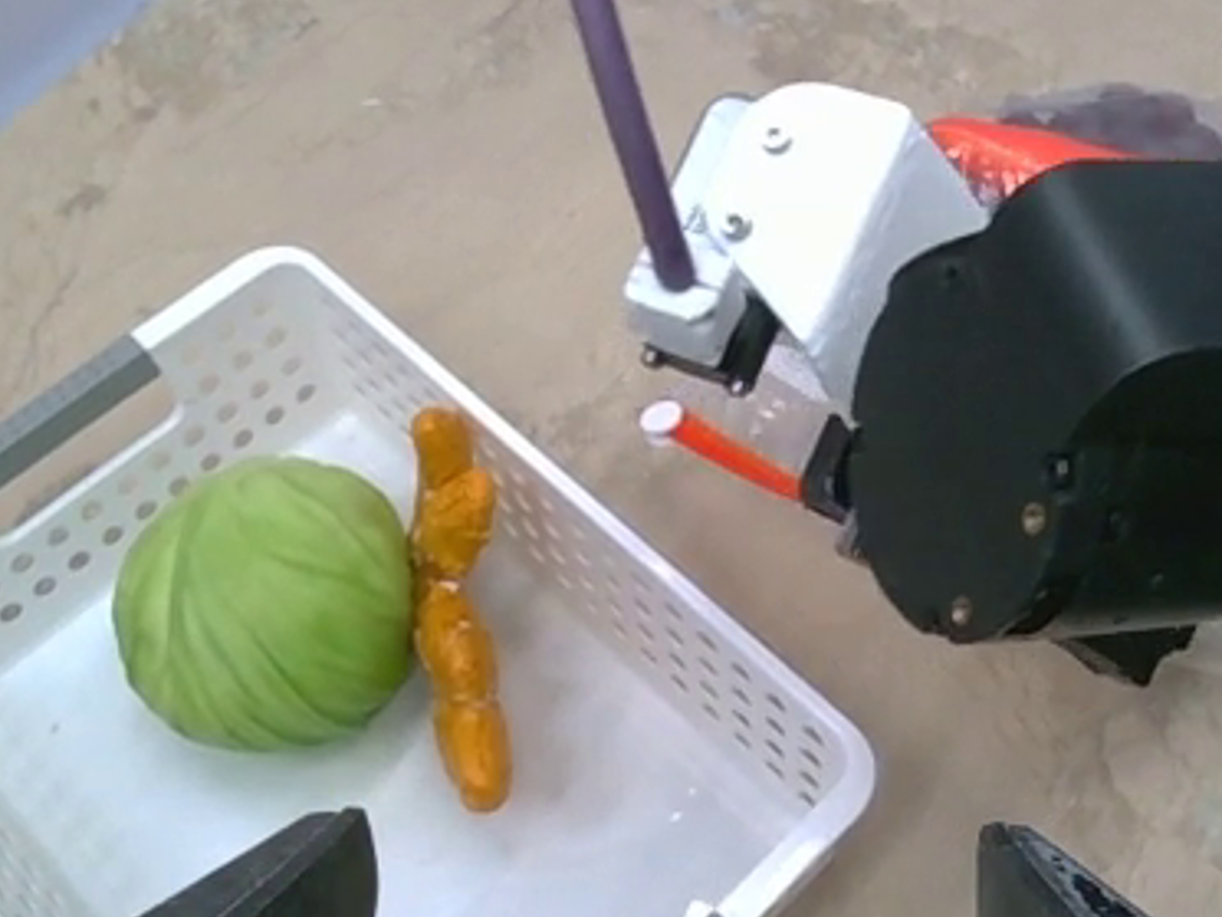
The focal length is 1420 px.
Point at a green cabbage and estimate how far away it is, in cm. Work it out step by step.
Location: (264, 589)
Edges: (113, 609), (408, 599)
Size in the image = √((408 − 113)² + (609 − 599)²) = 295 px
Actual size ≈ 9.1 cm
Depth = focal length × actual size / size in the image = 1420 × 9.1 / 295 = 43.8 cm
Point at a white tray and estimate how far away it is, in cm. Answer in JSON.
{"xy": [573, 902], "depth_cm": 46.4}
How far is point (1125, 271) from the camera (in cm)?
17.9
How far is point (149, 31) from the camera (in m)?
0.685
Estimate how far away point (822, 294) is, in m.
0.258
